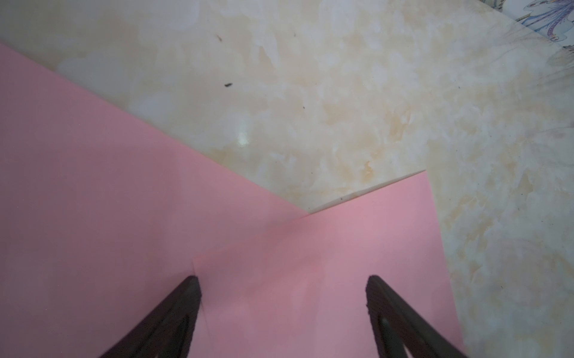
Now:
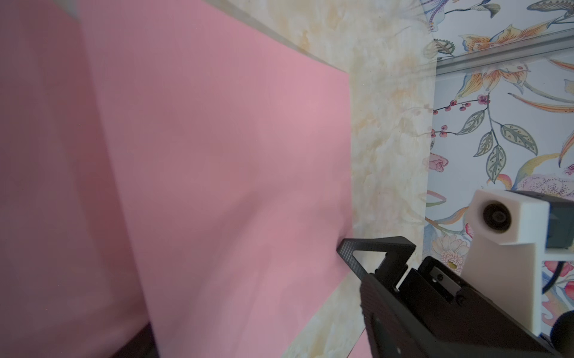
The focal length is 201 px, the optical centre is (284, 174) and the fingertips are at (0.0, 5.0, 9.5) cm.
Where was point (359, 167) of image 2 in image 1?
[459, 265]
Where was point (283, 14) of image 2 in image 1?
[344, 162]
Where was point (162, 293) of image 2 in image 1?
out of view
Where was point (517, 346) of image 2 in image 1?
out of view
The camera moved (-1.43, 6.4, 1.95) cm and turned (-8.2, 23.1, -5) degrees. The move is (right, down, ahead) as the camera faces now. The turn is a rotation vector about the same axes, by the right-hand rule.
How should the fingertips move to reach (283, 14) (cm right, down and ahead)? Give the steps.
In image 1: (344, 162)
Lens distortion: small
Corrected for the turn = (344, 162) rotated by (8.2, -23.1, 5) degrees = (264, 135)
Parallax in y = 135 − 14 = 121 px
Pixels from centre = 135 − 174 = -39 px
Depth = (focal length × move down − pixels from centre × move ahead) / parallax = (201 × 6.4 − (-39) × 1.95) / 121 = (1286.4 − (-76.05)) / 121 = 1362.45 / 121 = 11.3 cm
Right of the camera ≈ 0.0 cm
Down from the camera ≈ -8.4 cm
Offset = (right, down, depth) − fingertips = (0.0, -8.4, 11.3) − (0.0, 5.0, 9.5) = (0.0, -13.4, 1.8) cm
Between the fingers? no
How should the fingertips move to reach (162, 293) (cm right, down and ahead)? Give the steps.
In image 1: out of view, so can't triangulate
Estimated depth ≈ 8.4 cm
Right of the camera ≈ -5.1 cm
Down from the camera ≈ 4.7 cm
Offset = (right, down, depth) − fingertips = (-5.1, 4.7, 8.4) − (0.0, 5.0, 9.5) = (-5.1, -0.3, -1.1) cm
Between the fingers? no
